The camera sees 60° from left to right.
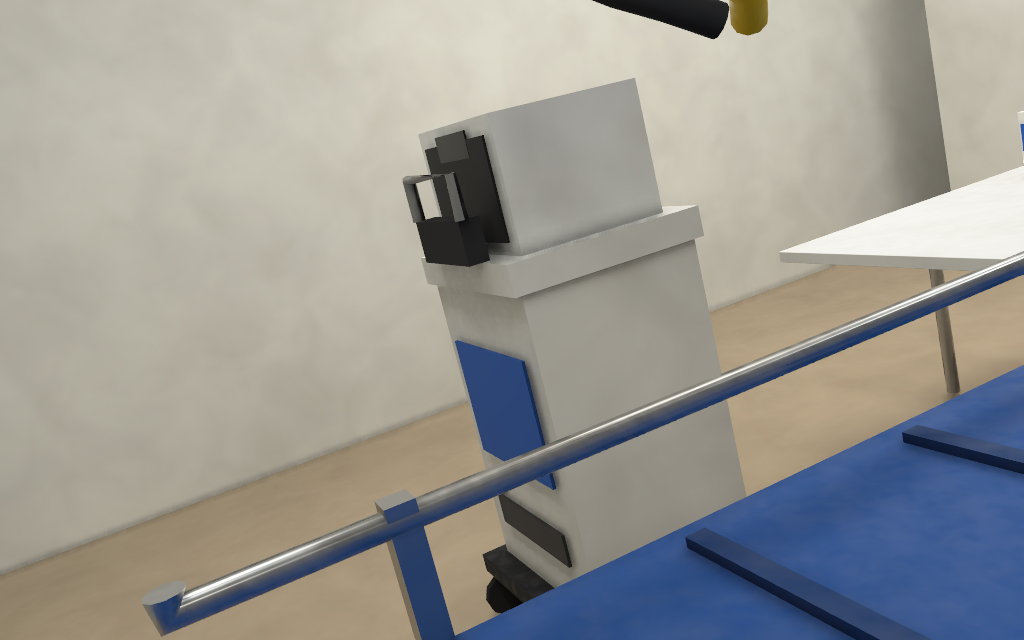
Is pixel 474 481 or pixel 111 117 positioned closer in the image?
pixel 474 481

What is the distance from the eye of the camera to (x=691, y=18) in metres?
1.199

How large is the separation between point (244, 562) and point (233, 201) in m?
1.631

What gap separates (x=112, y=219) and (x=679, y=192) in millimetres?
2916

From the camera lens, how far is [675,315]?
198.6 centimetres

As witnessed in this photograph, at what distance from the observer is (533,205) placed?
1862 millimetres

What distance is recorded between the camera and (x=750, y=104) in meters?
5.150

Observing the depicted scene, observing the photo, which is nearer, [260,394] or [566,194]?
[566,194]

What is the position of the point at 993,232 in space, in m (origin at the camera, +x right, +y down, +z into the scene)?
(1.308, -0.238, 2.424)

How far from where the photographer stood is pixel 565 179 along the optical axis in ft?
6.192

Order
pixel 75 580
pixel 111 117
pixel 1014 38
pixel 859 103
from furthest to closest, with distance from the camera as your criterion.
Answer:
pixel 859 103 → pixel 1014 38 → pixel 111 117 → pixel 75 580

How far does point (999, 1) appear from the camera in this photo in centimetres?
451.8

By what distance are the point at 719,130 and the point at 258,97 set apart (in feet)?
8.375

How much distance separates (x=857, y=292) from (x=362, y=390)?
267.5 cm

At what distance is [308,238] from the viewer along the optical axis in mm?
4174

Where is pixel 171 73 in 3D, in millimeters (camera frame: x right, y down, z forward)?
(-1476, -1068, 3867)

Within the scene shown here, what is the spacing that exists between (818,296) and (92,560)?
12.483ft

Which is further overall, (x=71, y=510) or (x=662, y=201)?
(x=662, y=201)

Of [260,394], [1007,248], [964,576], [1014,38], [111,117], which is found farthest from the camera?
[1014,38]

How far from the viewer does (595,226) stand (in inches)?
75.89

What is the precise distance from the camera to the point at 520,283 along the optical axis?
5.941 ft

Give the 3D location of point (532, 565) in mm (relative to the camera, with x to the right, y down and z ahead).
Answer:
(53, 632, 2297)

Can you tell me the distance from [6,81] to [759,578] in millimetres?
3826
